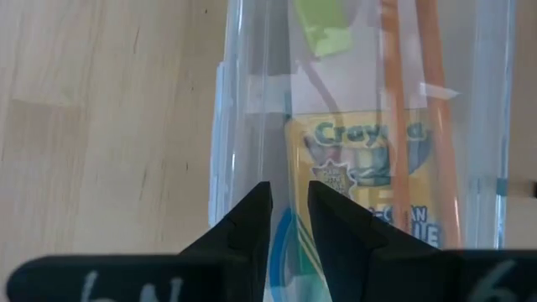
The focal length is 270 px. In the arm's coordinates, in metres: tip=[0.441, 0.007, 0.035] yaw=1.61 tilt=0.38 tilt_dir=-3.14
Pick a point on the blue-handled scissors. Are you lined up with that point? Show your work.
Blue-handled scissors: pixel (280, 243)
Where the gripper would land: (284, 185)
Offset right in the picture ≈ -0.002 m
Offset up in the picture ≈ -0.031 m
Picture right, in the arm's axes = (cos(yaw), sin(yaw)) = (cos(1.61), sin(1.61)) = (-0.039, 0.999)
Picture up, in the arm's axes = (-sin(yaw), cos(yaw)) = (-0.999, -0.039)
Move = offset right × picture right + offset up × picture up = -0.002 × (-0.039, 0.999) + (-0.031) × (-0.999, -0.039) = (0.031, -0.001) m
Target = tip + move = (0.441, 0.007) + (0.031, -0.001) = (0.472, 0.006) m
Length of the move = √(0.031² + (-0.001)²) = 0.031 m
Lined up (within 0.02 m)? 0.031 ≥ 0.02, so no
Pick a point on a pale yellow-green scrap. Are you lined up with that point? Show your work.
Pale yellow-green scrap: pixel (318, 24)
Where the gripper would land: (284, 185)
Offset right in the picture ≈ 0.020 m
Offset up in the picture ≈ 0.090 m
Picture right, in the arm's axes = (cos(yaw), sin(yaw)) = (cos(1.61), sin(1.61)) = (-0.039, 0.999)
Picture up, in the arm's axes = (-sin(yaw), cos(yaw)) = (-0.999, -0.039)
Move = offset right × picture right + offset up × picture up = 0.020 × (-0.039, 0.999) + 0.090 × (-0.999, -0.039) = (-0.091, 0.016) m
Target = tip + move = (0.441, 0.007) + (-0.091, 0.016) = (0.350, 0.023) m
Length of the move = √((-0.091)² + 0.016²) = 0.092 m
Lined up (within 0.02 m)? 0.092 ≥ 0.02, so no
